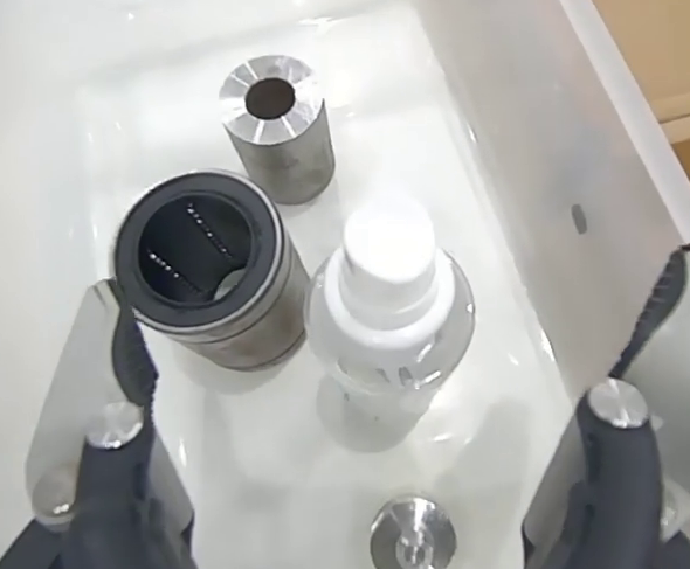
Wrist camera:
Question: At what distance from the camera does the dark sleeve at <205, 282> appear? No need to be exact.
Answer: about 9 inches

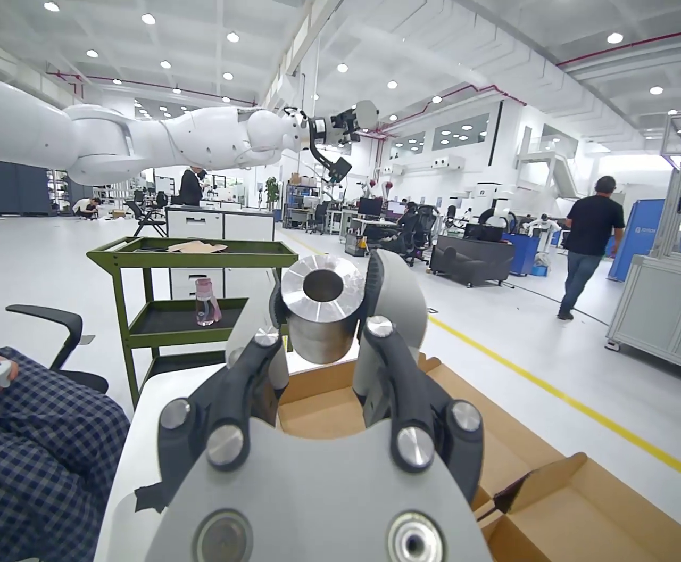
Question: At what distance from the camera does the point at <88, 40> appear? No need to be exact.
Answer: about 162 inches

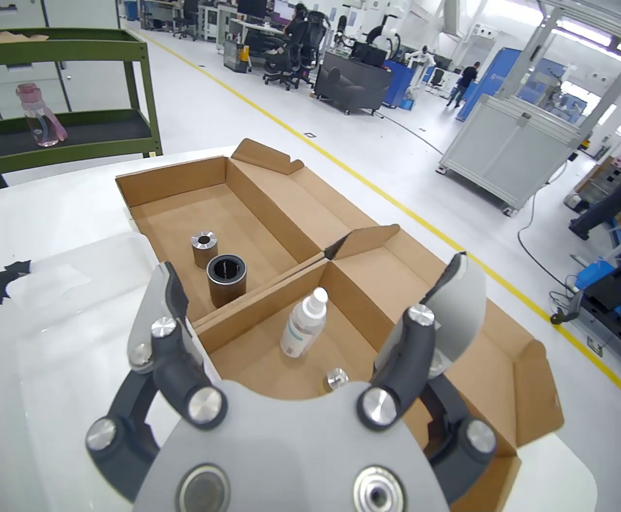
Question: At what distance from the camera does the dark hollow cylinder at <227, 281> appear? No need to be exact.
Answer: about 11 inches

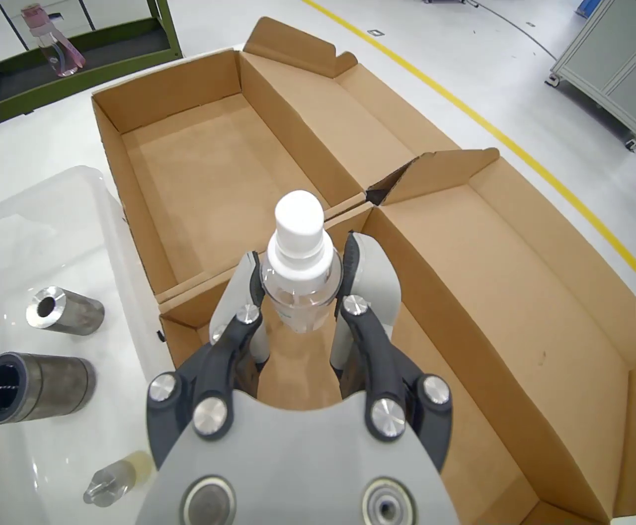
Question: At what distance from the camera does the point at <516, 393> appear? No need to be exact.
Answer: about 7 inches

